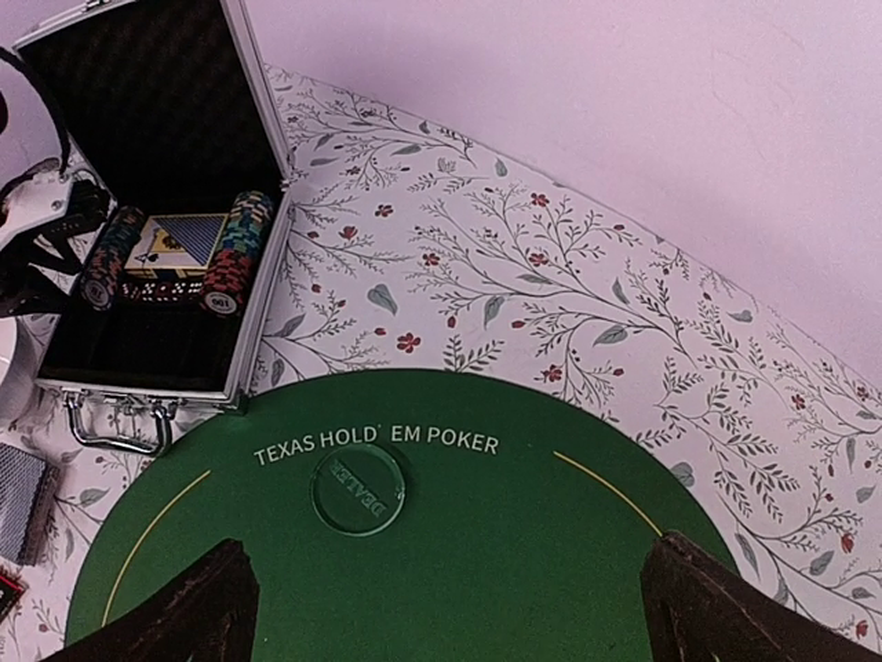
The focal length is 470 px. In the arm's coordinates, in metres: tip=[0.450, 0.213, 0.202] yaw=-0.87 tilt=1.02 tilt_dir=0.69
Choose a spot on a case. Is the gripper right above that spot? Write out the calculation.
Case: at (157, 86)
Going straight down, the gripper lands at: (446, 591)
Gap right in the image ≈ -0.221 m
Gap up in the image ≈ 0.317 m
Image right, in the arm's axes = (cos(yaw), sin(yaw)) = (cos(-0.87), sin(-0.87)) = (0.645, -0.764)
Image up, in the arm's axes = (-sin(yaw), cos(yaw)) = (0.764, 0.645)
Move = gap right × image right + gap up × image up = -0.221 × (0.645, -0.764) + 0.317 × (0.764, 0.645) = (0.100, 0.373) m
Target = tip + move = (0.450, 0.213) + (0.100, 0.373) = (0.550, 0.586) m
Distance to move = √(0.100² + 0.373²) = 0.386 m
Lined up (within 0.02 m)? 0.386 ≥ 0.02, so no
